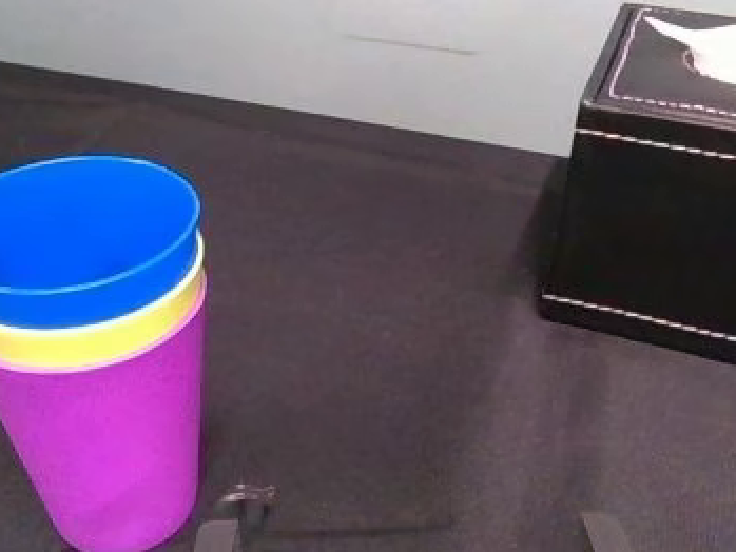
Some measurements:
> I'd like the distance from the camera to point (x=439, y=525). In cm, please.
25.8 cm
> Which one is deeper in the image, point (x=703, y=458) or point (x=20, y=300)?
Point (x=703, y=458)
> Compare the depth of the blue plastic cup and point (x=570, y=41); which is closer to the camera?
The blue plastic cup
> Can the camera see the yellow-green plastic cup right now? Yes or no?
Yes
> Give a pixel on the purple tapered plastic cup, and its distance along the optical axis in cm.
(x=98, y=435), 20.4 cm
